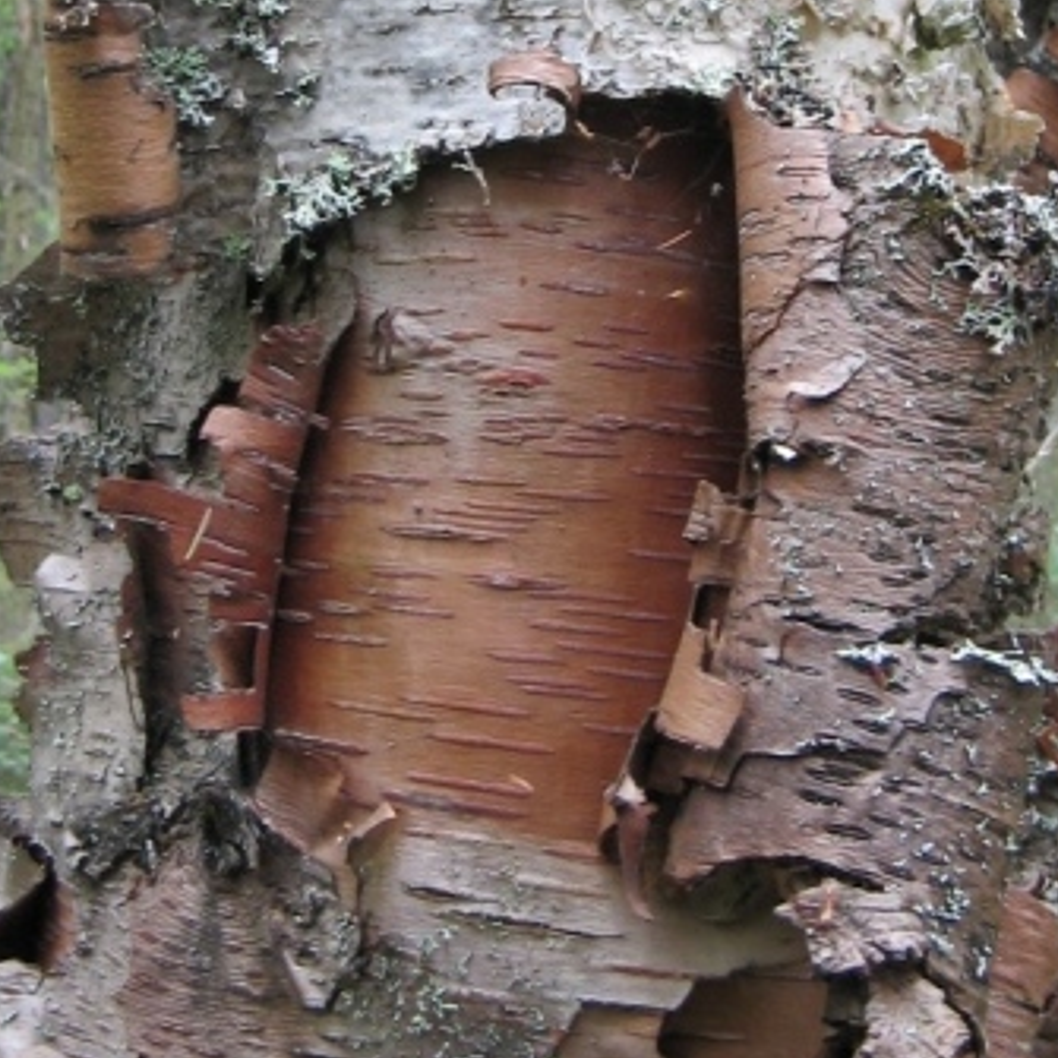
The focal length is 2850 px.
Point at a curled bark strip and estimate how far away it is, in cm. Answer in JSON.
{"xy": [879, 551], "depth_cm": 93.4}
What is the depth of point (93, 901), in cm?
100.1
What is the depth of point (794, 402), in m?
0.94
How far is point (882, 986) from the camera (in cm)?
88.7
